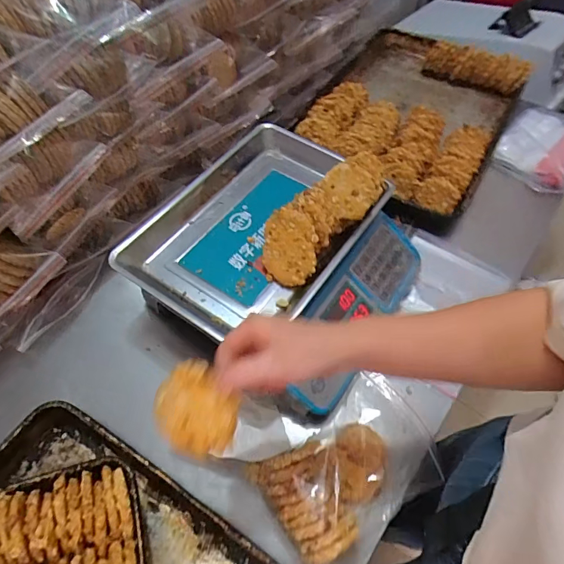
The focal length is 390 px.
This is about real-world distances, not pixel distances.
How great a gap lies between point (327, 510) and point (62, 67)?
0.644 meters

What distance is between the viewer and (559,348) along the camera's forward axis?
1.097 feet

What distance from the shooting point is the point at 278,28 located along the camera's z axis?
749 millimetres

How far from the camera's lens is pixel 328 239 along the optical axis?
21.77 inches

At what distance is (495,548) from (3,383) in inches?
25.59

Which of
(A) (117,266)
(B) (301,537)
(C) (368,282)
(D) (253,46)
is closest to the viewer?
(B) (301,537)

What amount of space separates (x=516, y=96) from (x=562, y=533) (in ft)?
3.330

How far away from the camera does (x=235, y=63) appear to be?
72.1cm

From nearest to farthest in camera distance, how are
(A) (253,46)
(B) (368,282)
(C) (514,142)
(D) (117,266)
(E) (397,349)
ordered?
(E) (397,349)
(D) (117,266)
(B) (368,282)
(A) (253,46)
(C) (514,142)

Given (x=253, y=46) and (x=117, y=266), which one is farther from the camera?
(x=253, y=46)

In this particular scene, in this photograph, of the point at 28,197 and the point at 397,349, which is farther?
the point at 28,197

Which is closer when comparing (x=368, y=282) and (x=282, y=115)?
(x=368, y=282)

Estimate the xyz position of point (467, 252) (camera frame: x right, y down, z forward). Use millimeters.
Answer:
(333, -53, 709)

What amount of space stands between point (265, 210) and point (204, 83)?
27.5 cm

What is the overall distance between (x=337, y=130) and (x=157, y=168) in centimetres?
37.5

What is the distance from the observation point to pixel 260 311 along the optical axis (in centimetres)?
53.2

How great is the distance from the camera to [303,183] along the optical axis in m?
0.666

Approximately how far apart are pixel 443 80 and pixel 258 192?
2.173 ft

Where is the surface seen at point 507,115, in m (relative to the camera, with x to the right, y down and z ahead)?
(0.537, -0.395, 0.937)

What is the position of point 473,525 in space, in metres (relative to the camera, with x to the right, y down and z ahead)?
(0.172, 0.219, 0.354)

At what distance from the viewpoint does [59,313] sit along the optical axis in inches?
25.69

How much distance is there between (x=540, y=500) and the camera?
0.233 meters

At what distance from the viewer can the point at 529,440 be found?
0.867 feet
